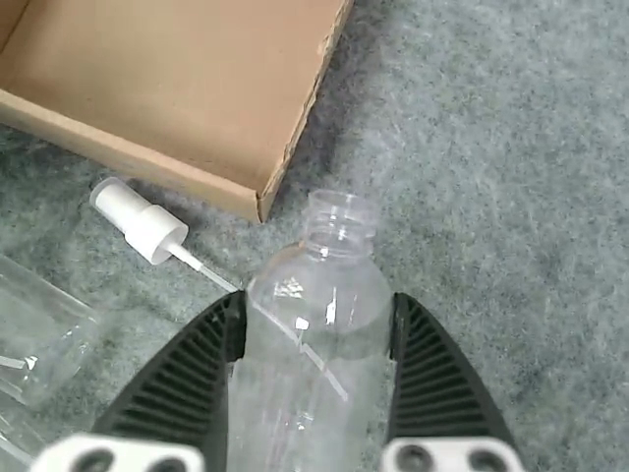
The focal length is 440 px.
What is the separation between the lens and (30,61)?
0.218 meters

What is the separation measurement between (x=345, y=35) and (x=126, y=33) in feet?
0.365

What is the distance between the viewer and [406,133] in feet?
0.740

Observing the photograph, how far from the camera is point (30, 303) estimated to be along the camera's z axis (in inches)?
7.87

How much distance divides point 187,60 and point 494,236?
177mm

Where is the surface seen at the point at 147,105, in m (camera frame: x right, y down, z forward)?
(-0.087, -0.065, 0.219)

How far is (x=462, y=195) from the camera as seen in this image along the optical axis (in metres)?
0.223

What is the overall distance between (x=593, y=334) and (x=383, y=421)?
0.115 metres

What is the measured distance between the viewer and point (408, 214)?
8.63 inches

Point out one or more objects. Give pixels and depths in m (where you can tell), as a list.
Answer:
- cardboard box [177, 88]: 0.221 m
- clear bottle [316, 294]

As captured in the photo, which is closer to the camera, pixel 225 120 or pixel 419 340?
pixel 419 340

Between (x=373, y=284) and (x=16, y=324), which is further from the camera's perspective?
(x=16, y=324)

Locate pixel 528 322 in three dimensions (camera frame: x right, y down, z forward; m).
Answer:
(0.099, 0.041, 0.215)

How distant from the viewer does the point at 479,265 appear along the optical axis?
0.218 meters

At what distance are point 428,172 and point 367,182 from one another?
0.032 meters

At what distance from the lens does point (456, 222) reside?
22.0 cm

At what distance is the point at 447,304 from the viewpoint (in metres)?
0.214
